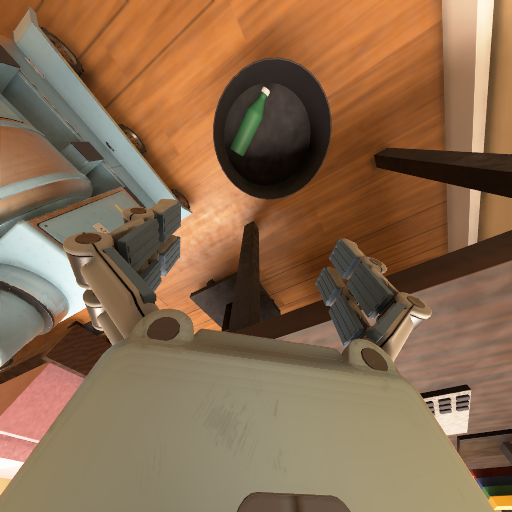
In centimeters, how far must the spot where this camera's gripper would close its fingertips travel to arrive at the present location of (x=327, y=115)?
57.6

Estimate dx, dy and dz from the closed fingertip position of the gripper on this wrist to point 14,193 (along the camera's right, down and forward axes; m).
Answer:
(-0.502, -0.123, 0.232)

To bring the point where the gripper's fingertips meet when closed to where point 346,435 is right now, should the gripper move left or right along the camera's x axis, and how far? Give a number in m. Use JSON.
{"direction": "right", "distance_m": 0.018}

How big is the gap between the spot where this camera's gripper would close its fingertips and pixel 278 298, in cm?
121.5

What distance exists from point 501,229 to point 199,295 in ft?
5.019

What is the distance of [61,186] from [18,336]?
0.351 meters

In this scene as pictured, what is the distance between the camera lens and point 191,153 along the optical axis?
83.2 cm

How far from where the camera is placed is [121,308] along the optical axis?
5.7 cm

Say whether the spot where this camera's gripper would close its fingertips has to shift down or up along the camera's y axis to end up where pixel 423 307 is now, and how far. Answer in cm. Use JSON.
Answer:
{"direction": "down", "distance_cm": 3.1}

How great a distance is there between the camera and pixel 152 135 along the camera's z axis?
79.6 cm

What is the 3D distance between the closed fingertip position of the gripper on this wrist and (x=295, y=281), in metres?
1.125

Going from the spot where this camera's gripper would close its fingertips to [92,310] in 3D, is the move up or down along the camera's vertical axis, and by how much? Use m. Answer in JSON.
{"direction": "down", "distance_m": 0.032}

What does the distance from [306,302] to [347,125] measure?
3.441ft

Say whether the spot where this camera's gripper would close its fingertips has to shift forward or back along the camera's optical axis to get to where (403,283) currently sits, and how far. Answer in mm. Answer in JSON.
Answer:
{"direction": "forward", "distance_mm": 151}

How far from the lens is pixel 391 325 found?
0.072 meters

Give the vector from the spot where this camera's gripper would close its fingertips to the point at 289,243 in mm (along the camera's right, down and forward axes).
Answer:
(195, -66, 926)

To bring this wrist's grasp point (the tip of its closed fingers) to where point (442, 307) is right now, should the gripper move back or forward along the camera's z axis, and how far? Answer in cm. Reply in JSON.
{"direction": "forward", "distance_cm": 14.9}

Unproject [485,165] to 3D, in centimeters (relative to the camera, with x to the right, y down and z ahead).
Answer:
(54.0, -21.3, 43.1)

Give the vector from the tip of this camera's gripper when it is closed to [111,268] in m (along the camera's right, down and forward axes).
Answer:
(-0.051, 0.011, -0.085)

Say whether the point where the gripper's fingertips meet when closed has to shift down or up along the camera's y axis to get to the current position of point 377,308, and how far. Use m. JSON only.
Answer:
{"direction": "down", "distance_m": 0.035}
